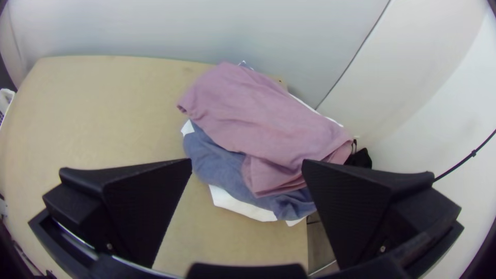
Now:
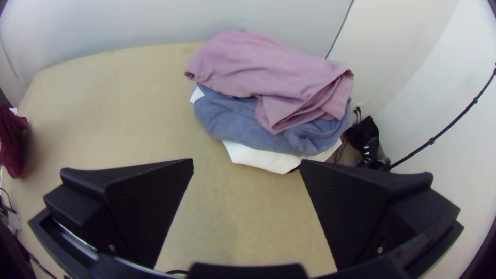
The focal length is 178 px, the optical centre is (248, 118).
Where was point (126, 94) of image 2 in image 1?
[119, 110]
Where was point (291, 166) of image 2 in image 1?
[270, 218]
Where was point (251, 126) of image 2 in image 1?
[236, 178]
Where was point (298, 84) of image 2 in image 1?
[290, 151]
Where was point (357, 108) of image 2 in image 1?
[354, 141]
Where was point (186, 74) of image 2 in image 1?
[178, 106]
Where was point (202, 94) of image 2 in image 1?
[193, 130]
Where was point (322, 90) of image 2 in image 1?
hidden
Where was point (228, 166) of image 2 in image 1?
[210, 206]
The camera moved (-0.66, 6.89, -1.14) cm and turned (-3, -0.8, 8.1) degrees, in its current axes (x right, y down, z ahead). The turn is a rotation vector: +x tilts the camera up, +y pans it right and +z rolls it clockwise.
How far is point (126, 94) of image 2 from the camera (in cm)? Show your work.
Match in image 1: (119, 110)
Lens distortion: too large to triangulate
Depth ≈ 37.9 cm
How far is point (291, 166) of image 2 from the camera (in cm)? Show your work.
Match in image 1: (270, 218)
Lens distortion: too large to triangulate
Depth ≈ 28.6 cm
